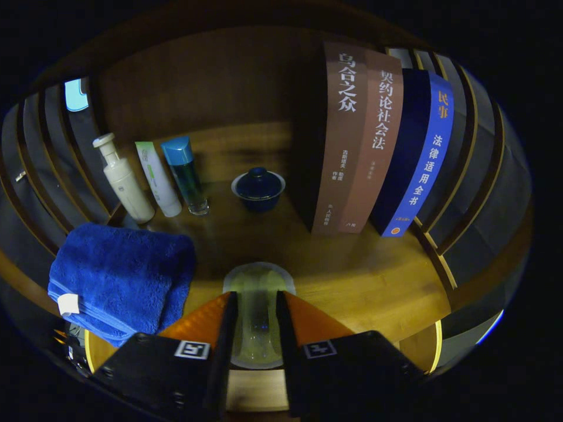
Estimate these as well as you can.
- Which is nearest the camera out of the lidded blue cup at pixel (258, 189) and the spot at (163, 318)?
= spot at (163, 318)
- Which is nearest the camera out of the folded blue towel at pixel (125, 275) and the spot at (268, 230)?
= folded blue towel at pixel (125, 275)
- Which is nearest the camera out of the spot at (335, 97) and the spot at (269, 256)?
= spot at (335, 97)
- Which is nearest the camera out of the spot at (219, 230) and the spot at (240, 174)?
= spot at (219, 230)
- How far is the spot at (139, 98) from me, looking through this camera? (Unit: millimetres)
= 195
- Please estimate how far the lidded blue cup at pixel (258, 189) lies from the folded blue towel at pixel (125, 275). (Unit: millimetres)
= 197
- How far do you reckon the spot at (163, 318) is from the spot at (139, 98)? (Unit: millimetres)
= 365
